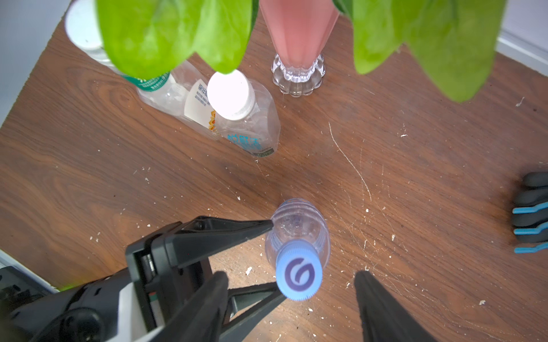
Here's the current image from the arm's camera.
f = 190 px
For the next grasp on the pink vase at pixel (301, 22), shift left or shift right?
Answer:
right
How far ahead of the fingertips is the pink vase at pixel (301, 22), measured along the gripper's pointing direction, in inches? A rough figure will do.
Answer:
Around 6 in forward.
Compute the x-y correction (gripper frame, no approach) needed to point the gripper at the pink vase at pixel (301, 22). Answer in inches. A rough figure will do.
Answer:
It's 1 in right and 5 in up in the gripper's frame.
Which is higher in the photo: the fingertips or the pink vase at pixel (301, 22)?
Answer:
In the photo, the pink vase at pixel (301, 22) appears higher than the fingertips.
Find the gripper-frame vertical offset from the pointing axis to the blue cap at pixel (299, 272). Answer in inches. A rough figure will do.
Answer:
The up/down move of the end effector in its own frame that lines it up with the blue cap at pixel (299, 272) is 1 in down.
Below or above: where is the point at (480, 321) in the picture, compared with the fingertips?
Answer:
The point at (480, 321) appears below the fingertips in the picture.
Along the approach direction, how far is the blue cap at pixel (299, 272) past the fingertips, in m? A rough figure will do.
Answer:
0.02 m from the fingertips.
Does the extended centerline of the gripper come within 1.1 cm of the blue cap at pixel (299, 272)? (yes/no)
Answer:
no
